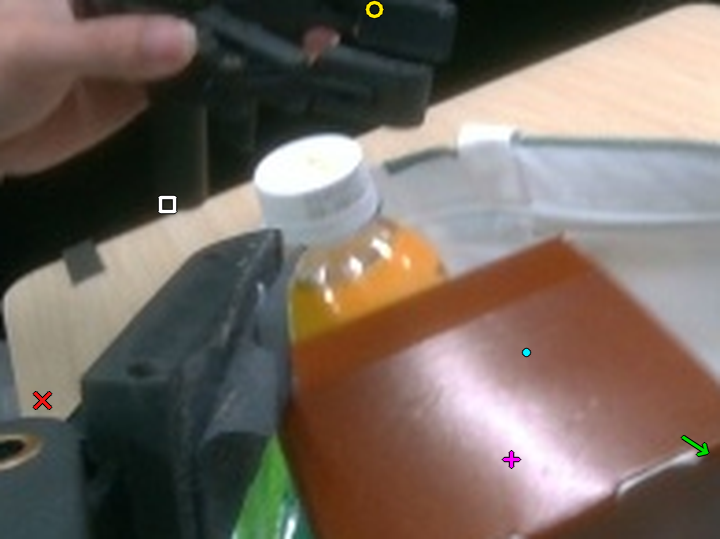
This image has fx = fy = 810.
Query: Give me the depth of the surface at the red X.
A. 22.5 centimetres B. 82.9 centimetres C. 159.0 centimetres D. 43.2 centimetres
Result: D
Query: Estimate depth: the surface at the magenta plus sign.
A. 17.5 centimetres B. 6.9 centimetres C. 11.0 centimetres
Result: C
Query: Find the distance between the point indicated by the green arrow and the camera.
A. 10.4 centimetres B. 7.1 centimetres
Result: A
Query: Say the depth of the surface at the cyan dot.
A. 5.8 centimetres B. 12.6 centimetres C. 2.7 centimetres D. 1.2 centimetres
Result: B
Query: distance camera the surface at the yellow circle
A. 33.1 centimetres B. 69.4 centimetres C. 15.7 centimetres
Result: A
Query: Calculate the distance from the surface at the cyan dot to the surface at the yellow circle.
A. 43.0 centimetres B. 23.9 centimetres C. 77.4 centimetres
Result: B
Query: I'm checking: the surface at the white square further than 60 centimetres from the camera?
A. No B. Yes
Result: A
